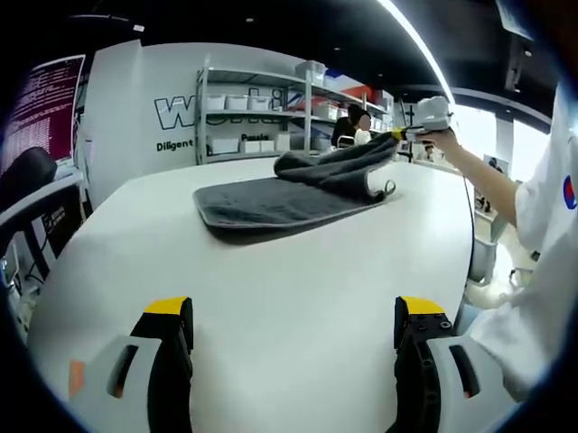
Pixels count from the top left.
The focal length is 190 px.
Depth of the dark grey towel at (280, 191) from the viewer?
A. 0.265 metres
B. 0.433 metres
B
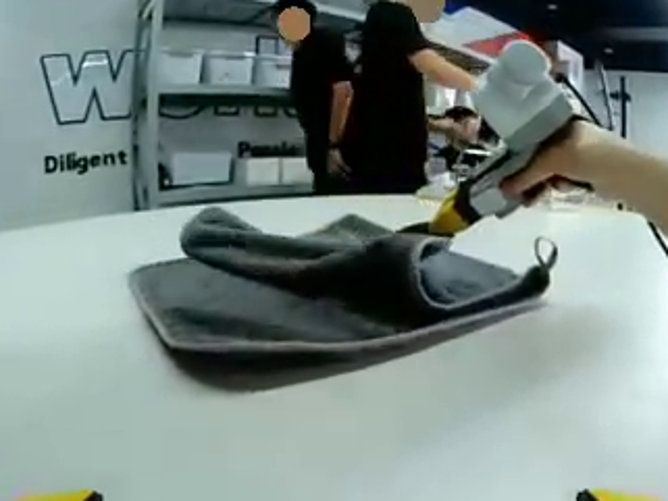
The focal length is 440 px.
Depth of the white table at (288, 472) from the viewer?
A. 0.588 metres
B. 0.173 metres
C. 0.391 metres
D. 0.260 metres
B
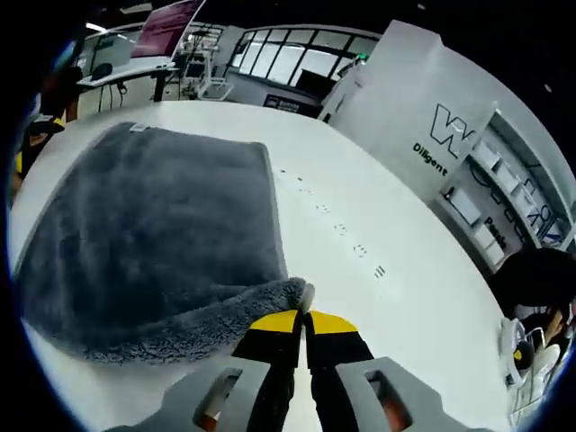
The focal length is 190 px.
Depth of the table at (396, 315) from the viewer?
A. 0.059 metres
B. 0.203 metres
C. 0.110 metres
B
